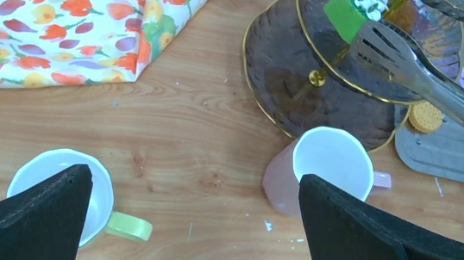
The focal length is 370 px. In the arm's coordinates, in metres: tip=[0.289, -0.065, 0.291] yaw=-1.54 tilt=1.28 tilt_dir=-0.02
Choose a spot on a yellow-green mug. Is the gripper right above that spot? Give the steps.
Yellow-green mug: pixel (122, 224)
Going straight down, the gripper lands at: (148, 248)
Error right in the image ≈ -0.029 m
Error up in the image ≈ 0.009 m
Image right, in the arm's axes = (cos(yaw), sin(yaw)) = (cos(-1.54), sin(-1.54)) = (0.031, -1.000)
Image up, in the arm's axes = (-sin(yaw), cos(yaw)) = (1.000, 0.031)
Move = error right × image right + error up × image up = -0.029 × (0.031, -1.000) + 0.009 × (1.000, 0.031) = (0.008, 0.029) m
New position = tip + move = (0.289, -0.065) + (0.008, 0.029) = (0.297, -0.036) m
Length of the move = √(0.008² + 0.029²) = 0.030 m
Lined up (within 0.02 m)? 0.030 ≥ 0.02, so no
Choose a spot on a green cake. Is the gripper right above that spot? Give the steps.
Green cake: pixel (355, 6)
Going straight down, the gripper lands at: (148, 248)
Error right in the image ≈ 0.165 m
Error up in the image ≈ 0.204 m
Image right, in the arm's axes = (cos(yaw), sin(yaw)) = (cos(-1.54), sin(-1.54)) = (0.031, -1.000)
Image up, in the arm's axes = (-sin(yaw), cos(yaw)) = (1.000, 0.031)
Move = error right × image right + error up × image up = 0.165 × (0.031, -1.000) + 0.204 × (1.000, 0.031) = (0.209, -0.159) m
New position = tip + move = (0.289, -0.065) + (0.209, -0.159) = (0.498, -0.224) m
Length of the move = √(0.209² + (-0.159)²) = 0.263 m
Lined up (within 0.02 m)? 0.263 ≥ 0.02, so no
